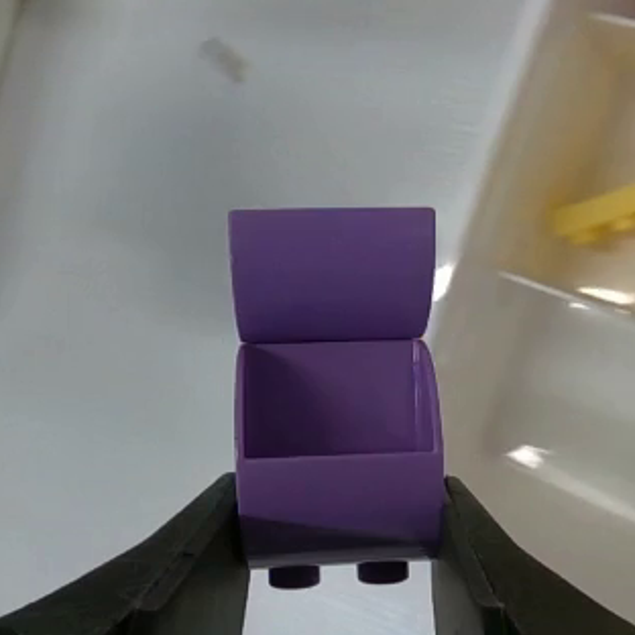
[request] I'm about to grab the small purple lego located at (338, 403). How wide is it (centimeters)? Reply in plain English.
[reply] 3.1 cm
[request] How long is the small purple lego located at (338, 403), as best you can tell (centimeters)? Reply in plain English.
[reply] Around 5.3 cm long.
[request] Camera distance of the small purple lego located at (338, 403) (centimeters)? Reply in plain English.
[reply] It's roughly 12.7 cm from the lens.
